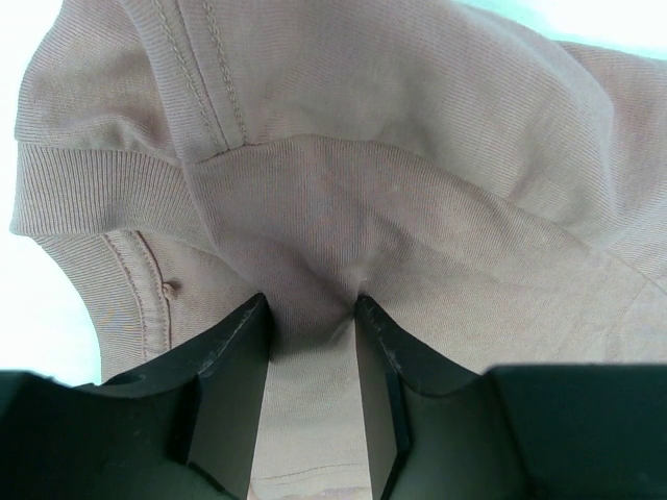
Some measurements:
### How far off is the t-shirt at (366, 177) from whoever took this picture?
13.0 centimeters, roughly.

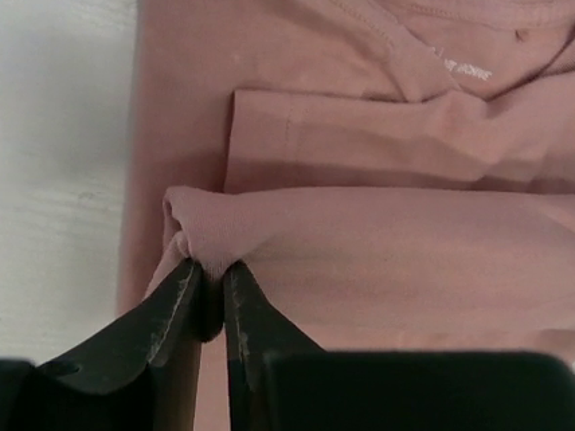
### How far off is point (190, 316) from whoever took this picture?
11.6 centimeters, roughly.

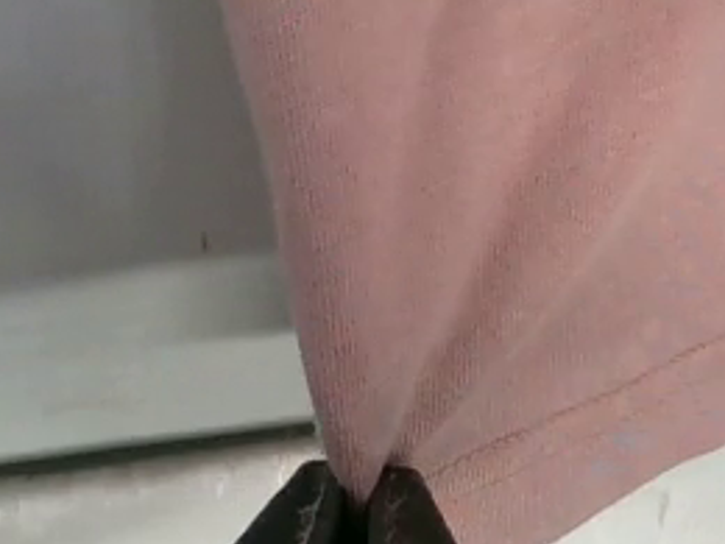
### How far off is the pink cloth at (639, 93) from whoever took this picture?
17.2 centimeters, roughly.

